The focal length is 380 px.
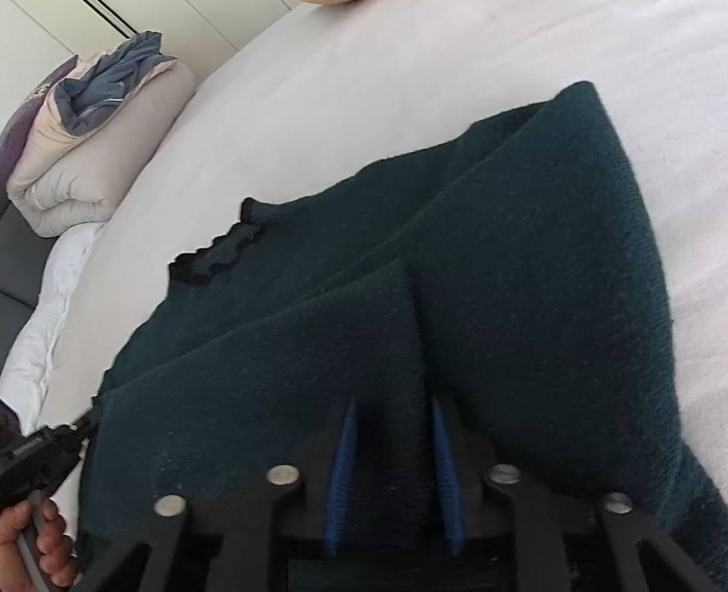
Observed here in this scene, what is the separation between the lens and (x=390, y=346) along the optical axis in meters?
0.132

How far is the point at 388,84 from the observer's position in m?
0.269

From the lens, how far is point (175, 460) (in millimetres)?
178

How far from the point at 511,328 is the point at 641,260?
0.146ft

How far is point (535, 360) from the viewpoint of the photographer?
0.100 m

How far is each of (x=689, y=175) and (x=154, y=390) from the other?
0.296 metres

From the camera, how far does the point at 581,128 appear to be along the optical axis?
10.7cm

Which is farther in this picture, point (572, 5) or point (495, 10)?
point (495, 10)

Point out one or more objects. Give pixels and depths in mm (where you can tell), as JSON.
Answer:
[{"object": "bed", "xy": [702, 57]}, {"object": "sweater", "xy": [515, 270], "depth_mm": 114}]

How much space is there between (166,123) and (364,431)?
1.349 metres

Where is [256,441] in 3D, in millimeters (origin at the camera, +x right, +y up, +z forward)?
(-46, -61, 151)

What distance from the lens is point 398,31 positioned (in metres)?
0.325

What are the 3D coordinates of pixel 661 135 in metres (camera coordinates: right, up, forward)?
(0.120, 0.068, 0.113)

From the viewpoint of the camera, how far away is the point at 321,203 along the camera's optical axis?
21.5 cm

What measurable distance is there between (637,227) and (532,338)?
46 mm

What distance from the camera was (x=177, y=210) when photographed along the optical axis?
46.6cm

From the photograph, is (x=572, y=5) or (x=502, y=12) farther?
(x=502, y=12)

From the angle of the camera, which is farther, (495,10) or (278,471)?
(495,10)
